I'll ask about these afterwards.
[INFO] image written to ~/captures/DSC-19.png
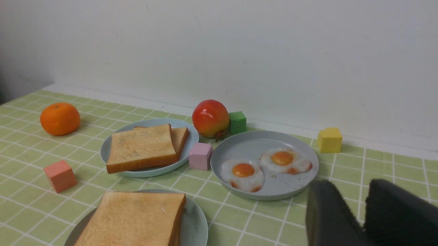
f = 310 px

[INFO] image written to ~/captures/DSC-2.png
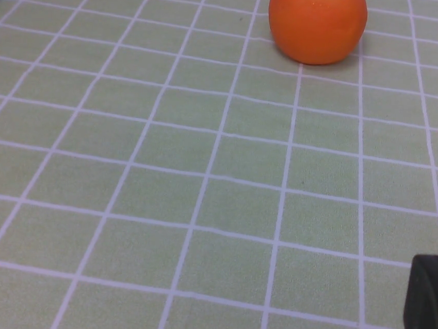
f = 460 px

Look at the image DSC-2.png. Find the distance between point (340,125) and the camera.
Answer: 32.4 cm.
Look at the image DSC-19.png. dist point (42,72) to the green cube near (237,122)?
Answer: 66.9 cm.
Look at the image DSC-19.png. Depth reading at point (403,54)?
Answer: 51.7 cm.
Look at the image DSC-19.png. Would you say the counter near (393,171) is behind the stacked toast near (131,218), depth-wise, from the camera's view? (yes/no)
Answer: Yes.
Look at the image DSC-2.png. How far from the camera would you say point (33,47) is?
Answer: 37.0 cm.
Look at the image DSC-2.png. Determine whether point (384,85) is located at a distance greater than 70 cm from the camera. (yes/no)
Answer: No.
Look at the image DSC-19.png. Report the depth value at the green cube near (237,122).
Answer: 63.7 cm.
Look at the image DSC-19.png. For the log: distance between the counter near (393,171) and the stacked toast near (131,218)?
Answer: 42.7 cm.
